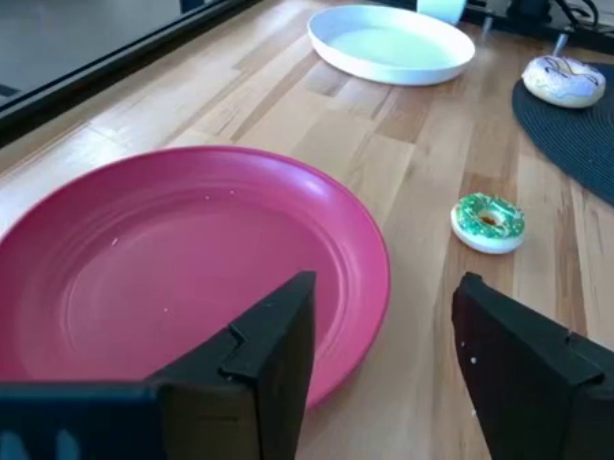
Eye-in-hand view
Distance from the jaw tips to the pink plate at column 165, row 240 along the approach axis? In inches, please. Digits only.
5.7

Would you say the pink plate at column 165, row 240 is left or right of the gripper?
left

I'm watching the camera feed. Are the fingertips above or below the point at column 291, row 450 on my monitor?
above

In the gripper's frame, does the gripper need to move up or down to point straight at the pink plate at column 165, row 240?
down

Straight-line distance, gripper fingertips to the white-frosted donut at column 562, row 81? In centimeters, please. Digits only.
42.9

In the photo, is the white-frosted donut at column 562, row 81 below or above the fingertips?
above

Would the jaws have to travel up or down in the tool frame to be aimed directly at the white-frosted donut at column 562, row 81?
up

